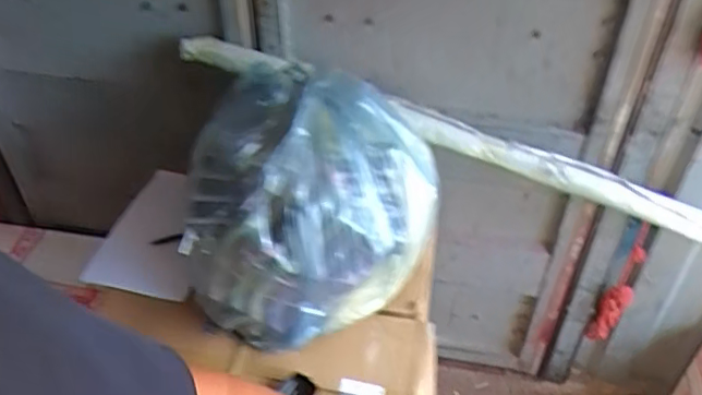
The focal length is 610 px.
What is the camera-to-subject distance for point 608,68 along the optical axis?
102.3cm

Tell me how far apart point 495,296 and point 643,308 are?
1.030ft

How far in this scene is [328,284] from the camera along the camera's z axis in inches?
33.09

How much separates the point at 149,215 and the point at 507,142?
0.66 meters

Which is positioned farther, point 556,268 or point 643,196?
point 556,268

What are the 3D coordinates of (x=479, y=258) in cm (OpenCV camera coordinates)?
(27.7, 13.1, 132.8)

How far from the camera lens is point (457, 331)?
1.50m

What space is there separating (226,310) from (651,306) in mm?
937

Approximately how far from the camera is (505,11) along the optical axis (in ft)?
3.48

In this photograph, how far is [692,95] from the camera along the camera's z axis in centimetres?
99.4

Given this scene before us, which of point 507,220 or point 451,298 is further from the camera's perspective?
point 451,298

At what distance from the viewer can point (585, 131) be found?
3.515 ft

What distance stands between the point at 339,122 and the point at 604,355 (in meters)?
1.00

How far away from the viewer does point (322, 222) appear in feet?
2.70

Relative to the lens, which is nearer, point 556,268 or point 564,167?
point 564,167

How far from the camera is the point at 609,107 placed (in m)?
1.04

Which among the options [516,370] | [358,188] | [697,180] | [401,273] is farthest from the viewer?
[516,370]

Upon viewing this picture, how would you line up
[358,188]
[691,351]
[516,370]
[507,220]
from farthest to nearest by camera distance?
[516,370] → [691,351] → [507,220] → [358,188]

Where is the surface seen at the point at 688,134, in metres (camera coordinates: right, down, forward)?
(0.573, -0.107, 1.044)

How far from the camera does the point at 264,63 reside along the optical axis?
87.7 centimetres

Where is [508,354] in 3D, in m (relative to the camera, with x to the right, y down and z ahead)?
(0.386, 0.383, 1.503)

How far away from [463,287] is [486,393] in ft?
1.07

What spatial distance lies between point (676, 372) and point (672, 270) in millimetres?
316
